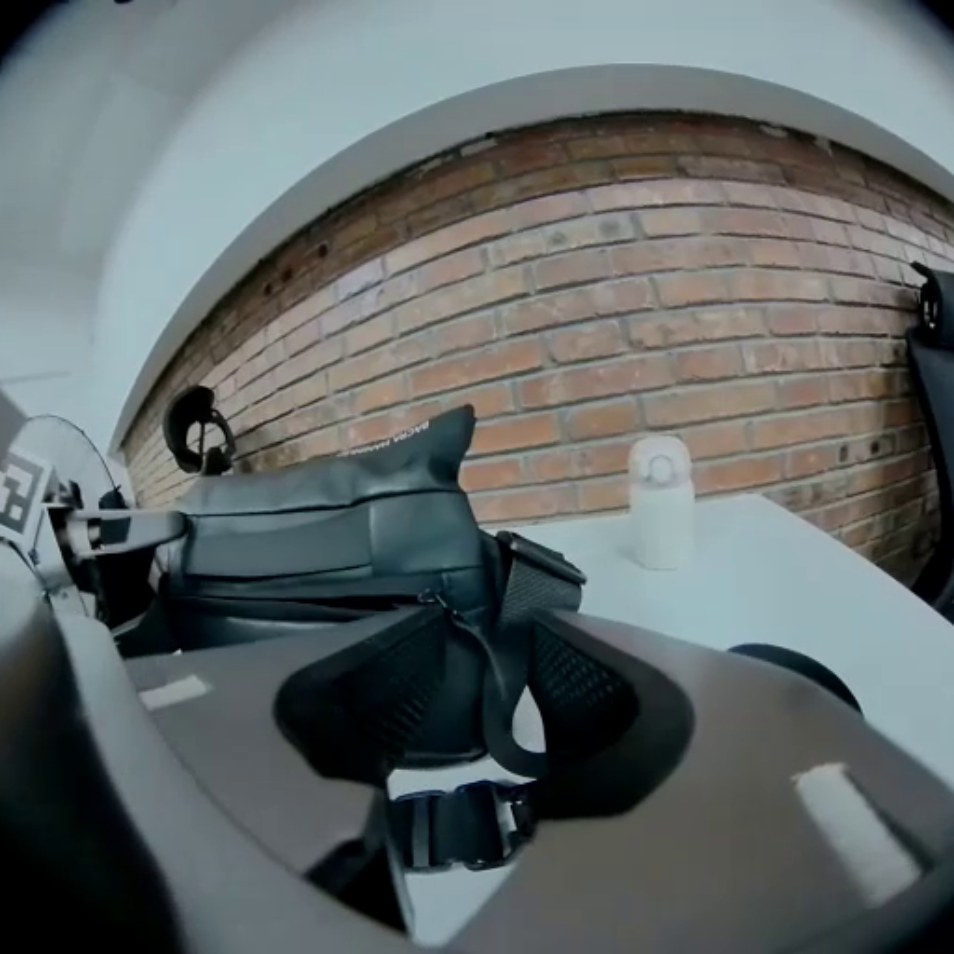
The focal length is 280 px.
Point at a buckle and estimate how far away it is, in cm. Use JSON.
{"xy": [537, 554], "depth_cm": 12.2}
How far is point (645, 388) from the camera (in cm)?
37.7
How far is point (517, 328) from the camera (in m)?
0.402
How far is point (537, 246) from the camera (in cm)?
36.4
